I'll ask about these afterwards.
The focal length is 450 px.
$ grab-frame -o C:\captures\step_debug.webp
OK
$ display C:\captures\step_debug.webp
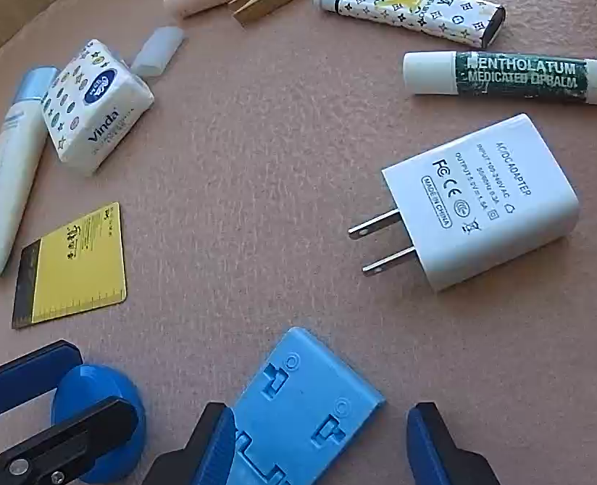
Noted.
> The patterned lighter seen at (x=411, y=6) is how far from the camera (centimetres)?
Approximately 15.6 centimetres
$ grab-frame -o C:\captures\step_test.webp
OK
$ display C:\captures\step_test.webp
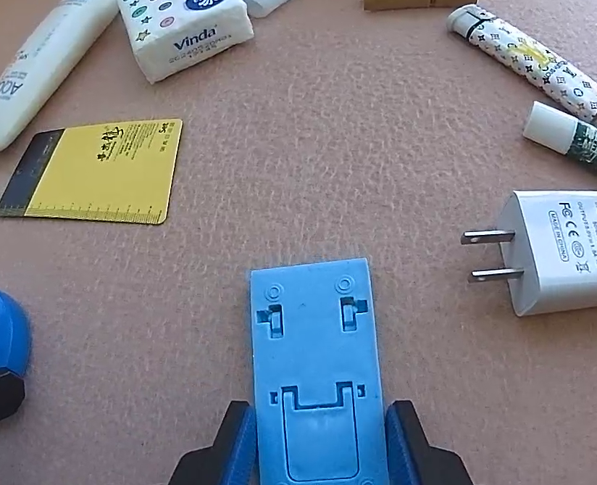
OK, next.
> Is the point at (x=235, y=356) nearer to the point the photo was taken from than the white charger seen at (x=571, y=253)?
Nope
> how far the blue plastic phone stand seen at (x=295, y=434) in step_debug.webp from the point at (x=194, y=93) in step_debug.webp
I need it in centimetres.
Approximately 16.0 centimetres
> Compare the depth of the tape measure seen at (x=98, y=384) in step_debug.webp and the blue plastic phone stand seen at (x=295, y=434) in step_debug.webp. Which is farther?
The tape measure
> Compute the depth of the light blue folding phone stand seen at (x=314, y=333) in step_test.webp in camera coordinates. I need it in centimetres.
Approximately 12.7 centimetres
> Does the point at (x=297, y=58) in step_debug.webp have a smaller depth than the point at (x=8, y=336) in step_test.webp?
Nope
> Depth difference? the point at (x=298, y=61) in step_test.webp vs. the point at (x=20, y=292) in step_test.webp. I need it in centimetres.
Approximately 3.0 centimetres
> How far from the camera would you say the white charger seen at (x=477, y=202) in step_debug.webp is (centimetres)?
Approximately 10.9 centimetres
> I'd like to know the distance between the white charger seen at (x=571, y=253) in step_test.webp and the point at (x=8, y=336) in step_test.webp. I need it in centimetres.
Approximately 18.9 centimetres
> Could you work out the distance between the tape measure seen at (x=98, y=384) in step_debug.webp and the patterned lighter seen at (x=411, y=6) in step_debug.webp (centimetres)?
Approximately 19.3 centimetres
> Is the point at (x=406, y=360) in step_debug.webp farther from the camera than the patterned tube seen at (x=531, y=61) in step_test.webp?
Nope
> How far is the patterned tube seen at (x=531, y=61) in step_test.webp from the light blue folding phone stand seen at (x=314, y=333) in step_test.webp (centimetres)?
Approximately 14.7 centimetres
